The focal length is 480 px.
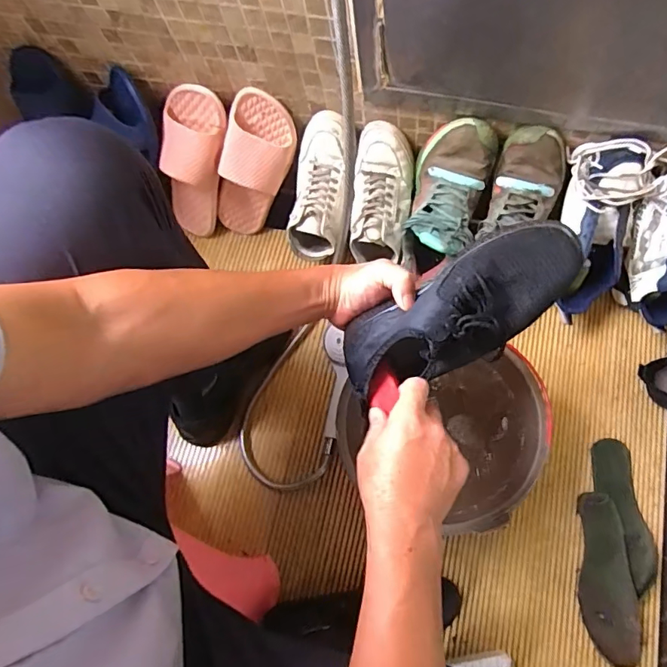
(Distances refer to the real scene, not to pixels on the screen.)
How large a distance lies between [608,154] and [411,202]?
298 millimetres

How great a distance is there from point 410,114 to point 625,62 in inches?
11.24

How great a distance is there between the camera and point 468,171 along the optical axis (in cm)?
69.6

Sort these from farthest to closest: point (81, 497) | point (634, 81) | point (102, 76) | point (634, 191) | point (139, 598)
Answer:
1. point (102, 76)
2. point (634, 191)
3. point (634, 81)
4. point (81, 497)
5. point (139, 598)

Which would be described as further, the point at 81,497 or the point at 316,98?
the point at 316,98

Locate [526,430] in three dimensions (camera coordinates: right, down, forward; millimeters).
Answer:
(279, 140, 643)

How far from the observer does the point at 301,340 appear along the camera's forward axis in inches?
34.11

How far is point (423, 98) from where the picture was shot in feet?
2.199

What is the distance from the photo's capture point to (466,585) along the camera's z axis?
0.705 metres

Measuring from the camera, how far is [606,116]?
0.609 metres

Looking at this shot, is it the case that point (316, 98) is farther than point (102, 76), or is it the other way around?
point (102, 76)

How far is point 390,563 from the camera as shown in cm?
33.9

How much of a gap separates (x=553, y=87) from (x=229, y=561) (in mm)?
783

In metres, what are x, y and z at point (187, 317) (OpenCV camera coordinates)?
(-0.116, -0.011, 0.426)

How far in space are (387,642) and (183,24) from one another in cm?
75.2

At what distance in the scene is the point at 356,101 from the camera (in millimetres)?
713

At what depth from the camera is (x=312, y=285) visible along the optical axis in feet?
1.678

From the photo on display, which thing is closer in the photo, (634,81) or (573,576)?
(634,81)

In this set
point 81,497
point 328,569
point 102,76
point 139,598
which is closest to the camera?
point 139,598

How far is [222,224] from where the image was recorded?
94.5 cm

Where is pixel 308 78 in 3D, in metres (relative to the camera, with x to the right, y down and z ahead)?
(-0.026, -0.360, 0.715)

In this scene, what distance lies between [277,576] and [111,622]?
0.467 meters

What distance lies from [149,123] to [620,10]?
66.5 cm
